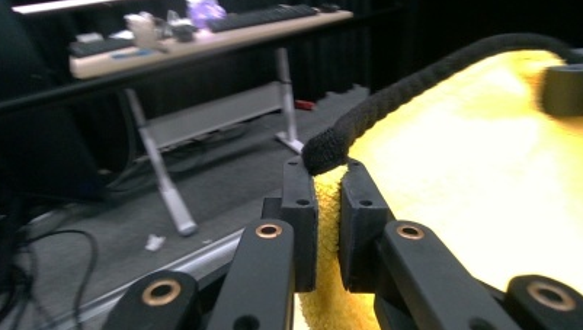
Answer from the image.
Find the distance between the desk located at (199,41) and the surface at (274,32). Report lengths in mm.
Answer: Roughly 251 millimeters in a straight line.
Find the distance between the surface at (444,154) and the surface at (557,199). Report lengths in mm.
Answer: Roughly 47 millimeters in a straight line.
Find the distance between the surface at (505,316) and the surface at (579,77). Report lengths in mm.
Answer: Roughly 144 millimeters in a straight line.
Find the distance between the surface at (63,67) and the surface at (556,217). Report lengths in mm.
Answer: Roughly 1837 millimeters in a straight line.
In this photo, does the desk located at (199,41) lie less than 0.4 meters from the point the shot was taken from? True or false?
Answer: false
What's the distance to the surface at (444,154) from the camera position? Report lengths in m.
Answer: It's 0.129 meters away.
